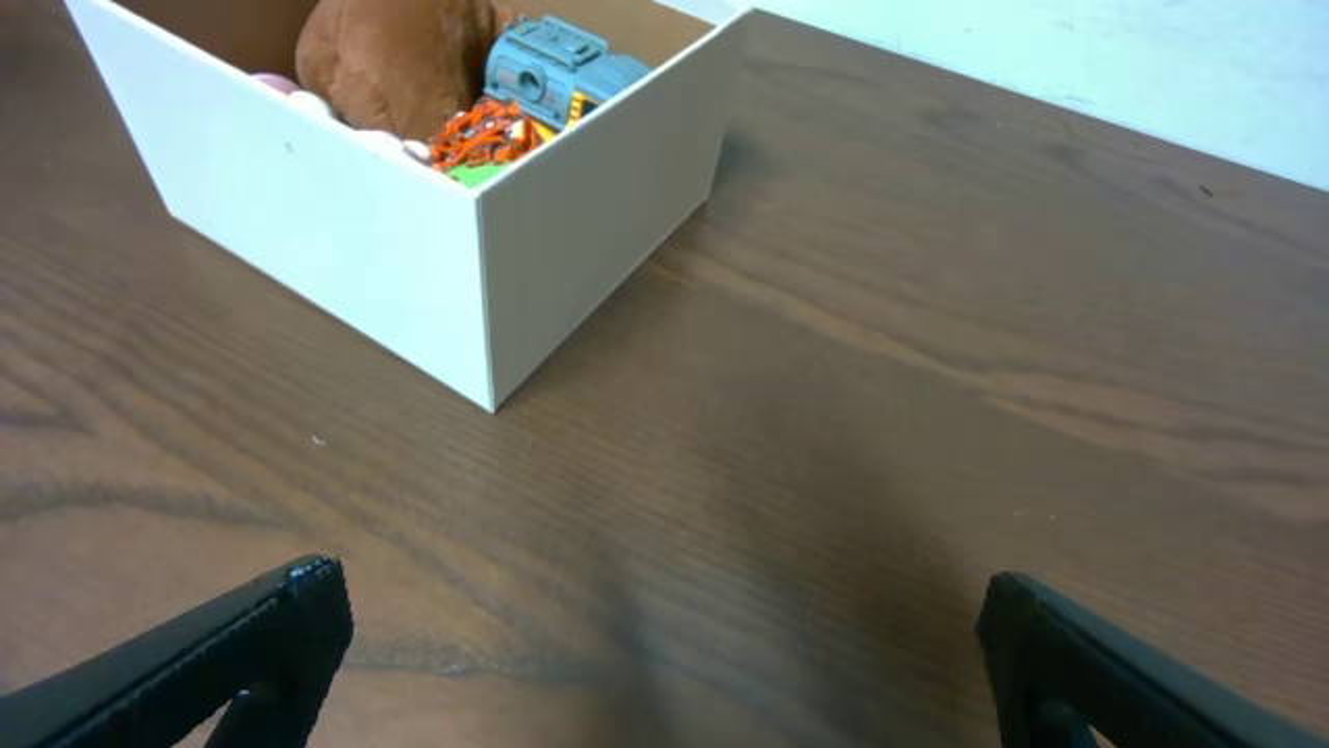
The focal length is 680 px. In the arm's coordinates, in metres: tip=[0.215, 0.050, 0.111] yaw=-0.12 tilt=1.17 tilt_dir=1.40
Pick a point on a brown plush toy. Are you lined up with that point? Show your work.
Brown plush toy: at (389, 52)
Spot straight below the gripper: below the picture
Offset right in the picture ≈ -0.114 m
Offset up in the picture ≈ 0.257 m
Picture right, in the arm's axes = (cos(yaw), sin(yaw)) = (cos(-0.12), sin(-0.12)) = (0.993, -0.120)
Picture up, in the arm's axes = (-sin(yaw), cos(yaw)) = (0.120, 0.993)
Move = offset right × picture right + offset up × picture up = -0.114 × (0.993, -0.120) + 0.257 × (0.120, 0.993) = (-0.082, 0.269) m
New position = tip + move = (0.215, 0.050) + (-0.082, 0.269) = (0.133, 0.319) m
Distance to move = √((-0.082)² + 0.269²) = 0.281 m
Lined up (within 0.02 m)? 0.281 ≥ 0.02, so no
